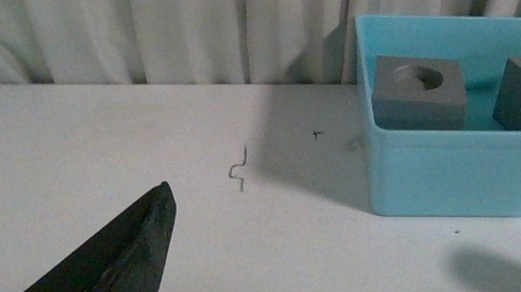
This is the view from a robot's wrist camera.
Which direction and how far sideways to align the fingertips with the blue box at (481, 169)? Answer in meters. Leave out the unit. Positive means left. -0.129
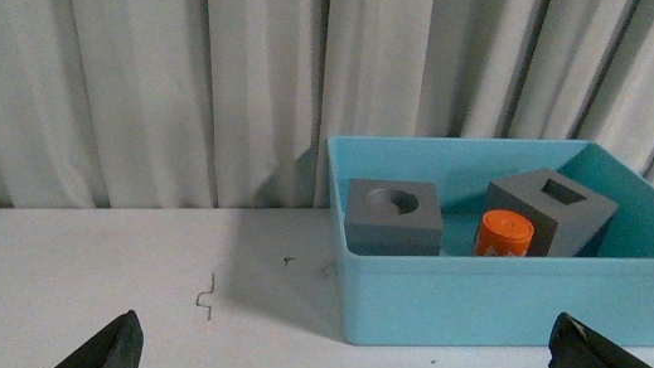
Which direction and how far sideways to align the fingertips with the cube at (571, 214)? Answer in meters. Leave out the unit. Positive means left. -0.256
